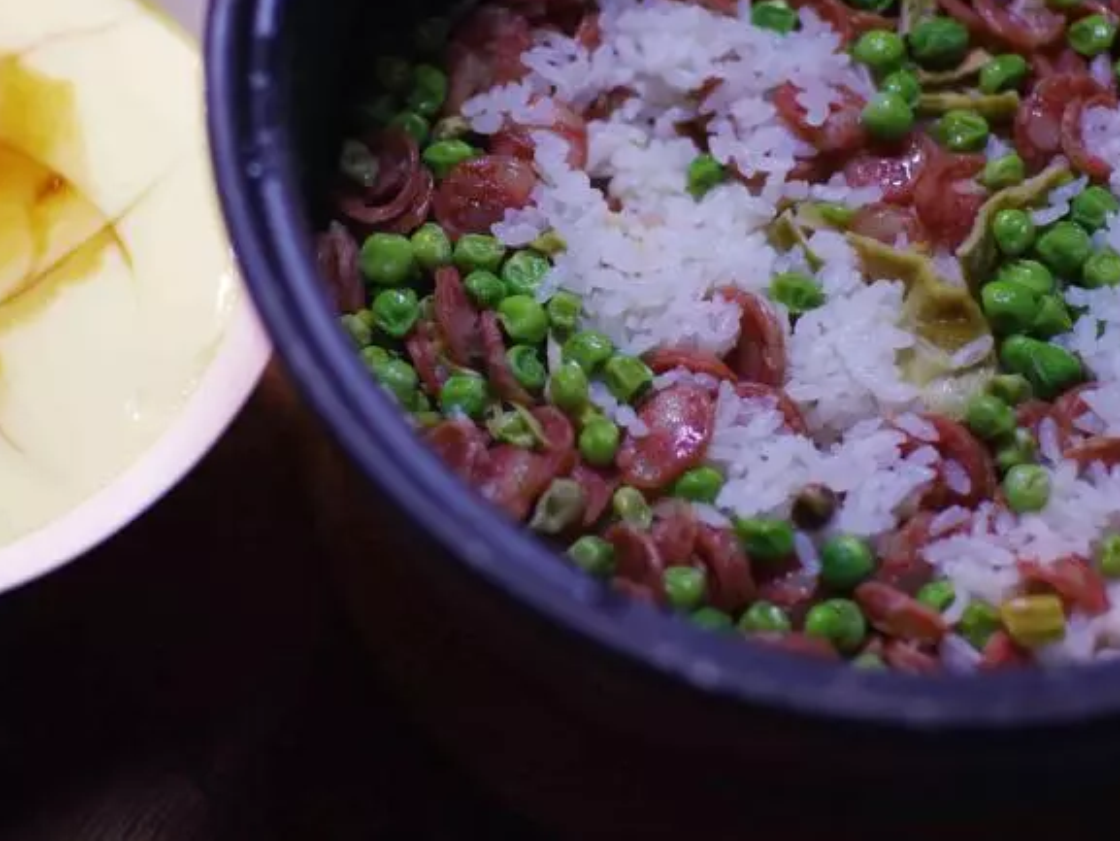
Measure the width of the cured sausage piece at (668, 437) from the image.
Maybe 0.013 m.
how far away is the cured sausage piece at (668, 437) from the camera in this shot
Looks like 0.461 m.
